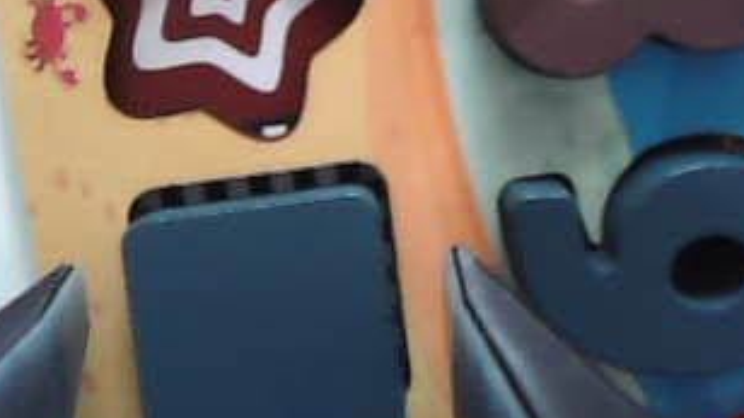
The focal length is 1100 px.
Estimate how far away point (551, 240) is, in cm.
13.8
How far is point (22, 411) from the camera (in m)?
0.114
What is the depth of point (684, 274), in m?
0.142
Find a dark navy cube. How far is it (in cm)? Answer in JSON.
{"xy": [269, 327], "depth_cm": 13.8}
